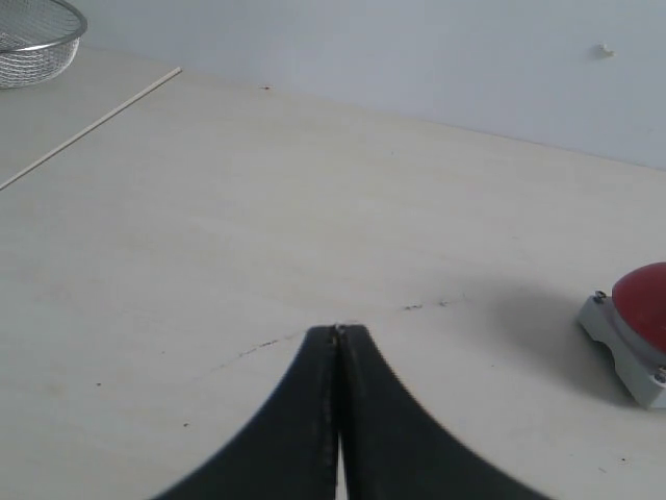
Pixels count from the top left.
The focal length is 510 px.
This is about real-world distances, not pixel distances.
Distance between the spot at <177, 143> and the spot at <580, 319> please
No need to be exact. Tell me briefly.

That's roughly 16 inches.

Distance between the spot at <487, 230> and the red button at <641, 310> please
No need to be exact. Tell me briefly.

That's roughly 7 inches.

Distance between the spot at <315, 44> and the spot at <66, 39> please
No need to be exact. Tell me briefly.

That's roughly 11 inches.

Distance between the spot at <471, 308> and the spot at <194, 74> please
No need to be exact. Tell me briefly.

That's roughly 19 inches.

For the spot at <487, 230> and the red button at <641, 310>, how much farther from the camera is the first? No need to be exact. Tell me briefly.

It's 6 inches farther away.

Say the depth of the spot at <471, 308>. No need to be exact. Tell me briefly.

I'd say 15 inches.

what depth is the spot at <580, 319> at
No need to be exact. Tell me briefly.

Looks like 15 inches.

